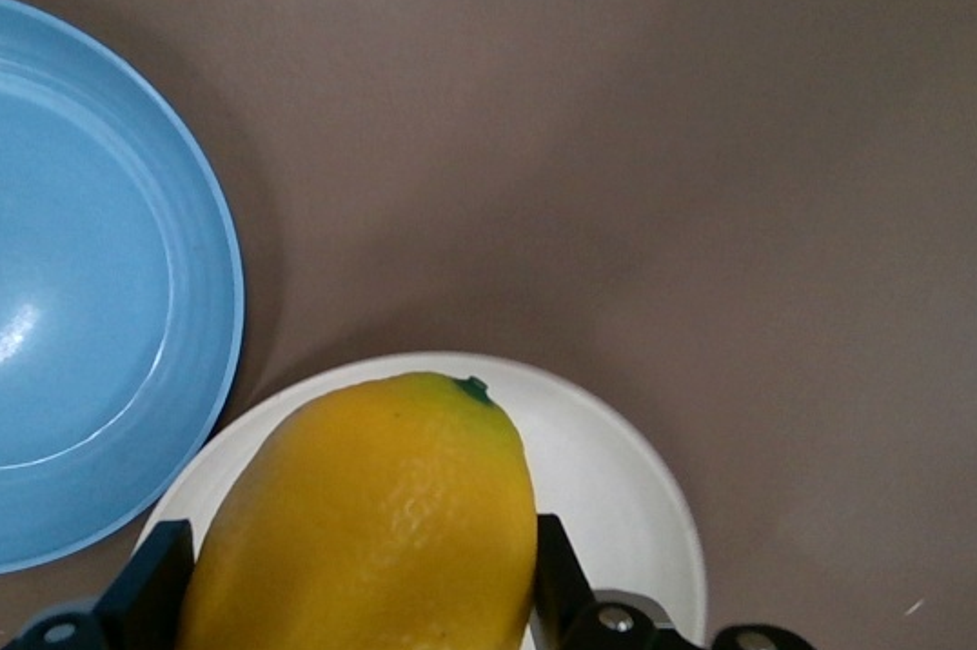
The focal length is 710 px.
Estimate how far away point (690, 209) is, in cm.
25.0
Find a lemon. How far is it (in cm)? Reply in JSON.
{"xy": [360, 589], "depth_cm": 11.1}
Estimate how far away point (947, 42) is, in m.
0.249
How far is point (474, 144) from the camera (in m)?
0.240
